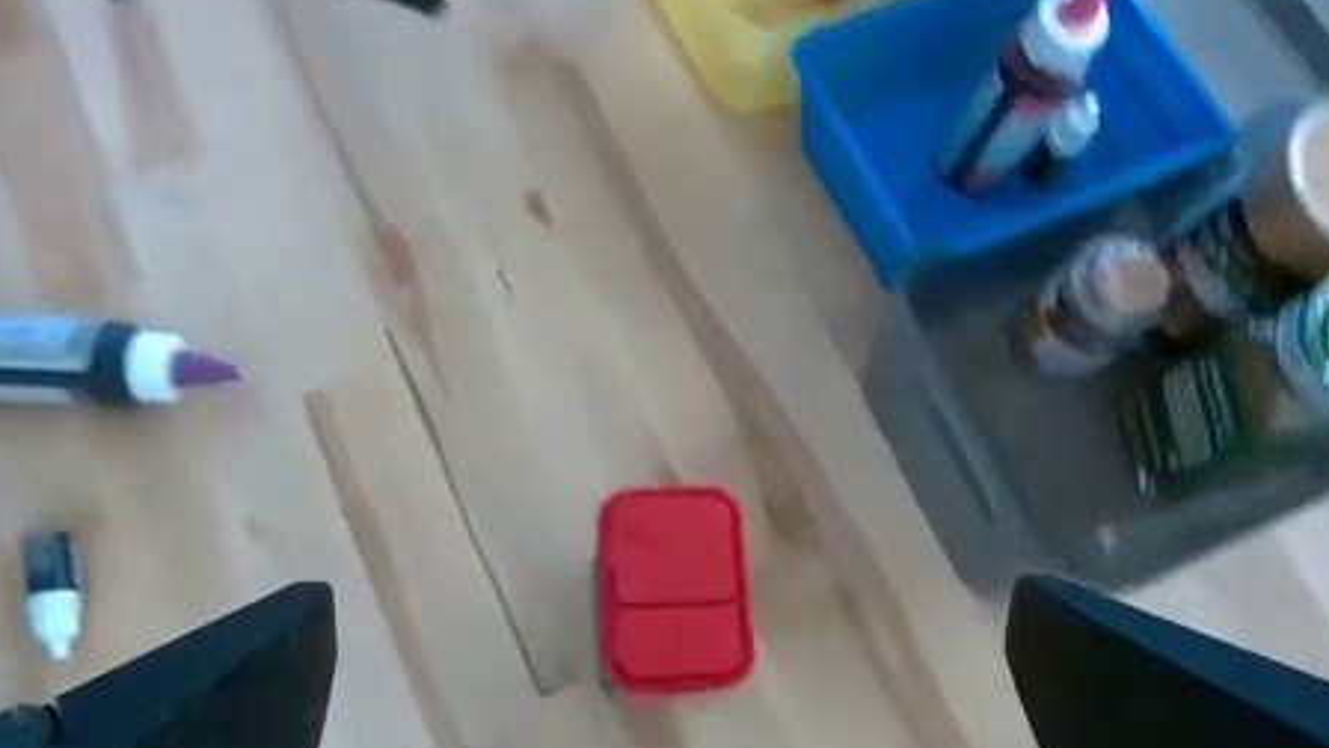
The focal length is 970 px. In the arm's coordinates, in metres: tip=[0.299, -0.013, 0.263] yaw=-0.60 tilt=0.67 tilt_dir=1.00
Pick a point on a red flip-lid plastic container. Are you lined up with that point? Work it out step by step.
Red flip-lid plastic container: at (674, 562)
Spot straight below the gripper: (652, 738)
Error right in the picture ≈ 0.007 m
Error up in the picture ≈ 0.051 m
Picture right, in the arm's axes = (cos(yaw), sin(yaw)) = (cos(-0.60), sin(-0.60)) = (0.825, -0.565)
Picture up, in the arm's axes = (-sin(yaw), cos(yaw)) = (0.565, 0.825)
Move = error right * picture right + error up * picture up = 0.007 * (0.825, -0.565) + 0.051 * (0.565, 0.825) = (0.035, 0.038) m
Goal = tip + move = (0.299, -0.013) + (0.035, 0.038) = (0.334, 0.025) m
Length of the move = sqrt(0.035^2 + 0.038^2) = 0.052 m
Lined up (within 0.02 m)? 0.052 >= 0.02, so no
